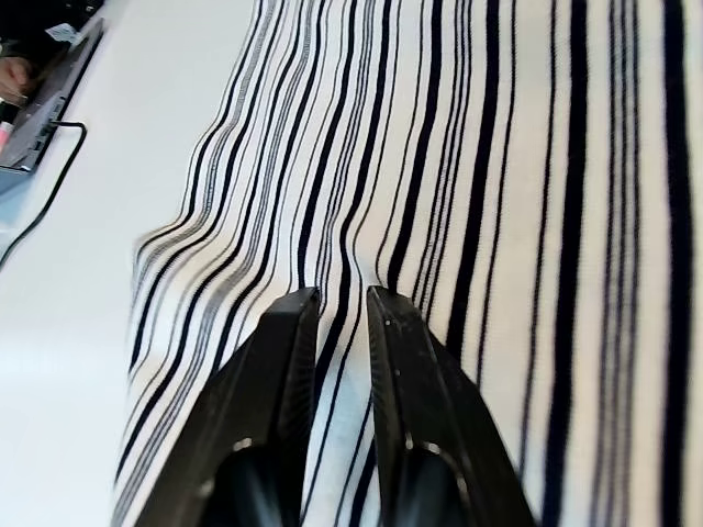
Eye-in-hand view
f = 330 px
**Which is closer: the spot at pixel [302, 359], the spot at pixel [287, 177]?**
The spot at pixel [302, 359].

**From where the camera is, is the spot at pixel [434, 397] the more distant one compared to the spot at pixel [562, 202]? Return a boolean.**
False

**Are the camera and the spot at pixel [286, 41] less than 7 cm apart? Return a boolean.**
False

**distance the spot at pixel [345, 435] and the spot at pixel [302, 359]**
4 cm.

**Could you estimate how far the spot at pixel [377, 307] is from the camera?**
8 cm.

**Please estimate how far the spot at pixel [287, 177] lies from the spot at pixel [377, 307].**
9 cm.

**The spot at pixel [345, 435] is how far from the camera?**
10 cm.

